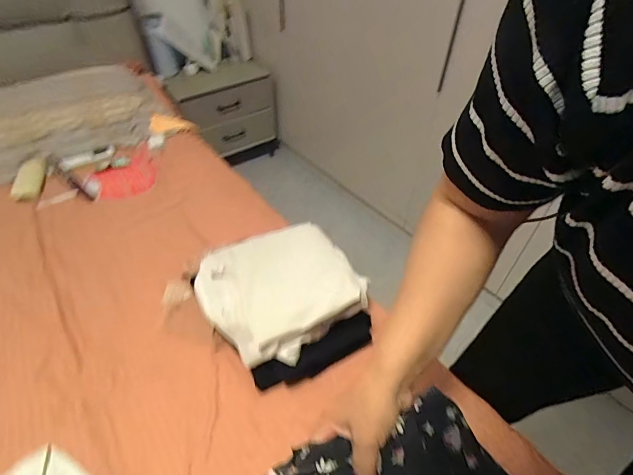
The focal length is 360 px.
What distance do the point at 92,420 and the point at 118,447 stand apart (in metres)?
0.067

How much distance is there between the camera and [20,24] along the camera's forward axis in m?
1.473

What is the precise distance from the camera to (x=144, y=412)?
1.883ft

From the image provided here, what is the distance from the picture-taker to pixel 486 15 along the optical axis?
3.329 ft

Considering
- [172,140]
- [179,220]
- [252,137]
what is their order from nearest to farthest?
[179,220] < [172,140] < [252,137]

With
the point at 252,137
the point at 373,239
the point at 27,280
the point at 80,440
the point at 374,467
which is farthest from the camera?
the point at 252,137

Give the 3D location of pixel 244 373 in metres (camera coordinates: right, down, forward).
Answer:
(-0.125, 0.234, 0.618)

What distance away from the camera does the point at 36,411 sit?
559mm

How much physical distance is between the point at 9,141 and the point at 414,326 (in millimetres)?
1477

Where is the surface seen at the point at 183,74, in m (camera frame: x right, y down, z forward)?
(-0.661, -0.806, 1.750)

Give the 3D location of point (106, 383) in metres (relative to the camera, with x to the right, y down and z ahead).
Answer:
(-0.367, 0.255, 0.609)

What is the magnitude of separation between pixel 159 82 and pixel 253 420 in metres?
1.605

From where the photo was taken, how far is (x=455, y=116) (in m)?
1.190

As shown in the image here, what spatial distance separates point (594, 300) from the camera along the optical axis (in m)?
0.275

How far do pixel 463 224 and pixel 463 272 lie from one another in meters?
0.048

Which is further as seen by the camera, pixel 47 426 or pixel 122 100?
pixel 122 100

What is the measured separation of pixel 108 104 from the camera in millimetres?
1271

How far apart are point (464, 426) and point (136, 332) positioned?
23.49 inches

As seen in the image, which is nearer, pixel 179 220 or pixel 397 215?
pixel 179 220

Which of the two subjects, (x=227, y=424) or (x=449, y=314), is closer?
(x=449, y=314)

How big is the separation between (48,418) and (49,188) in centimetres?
71.1

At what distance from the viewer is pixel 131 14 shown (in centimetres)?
154.4

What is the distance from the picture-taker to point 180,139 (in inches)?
48.49
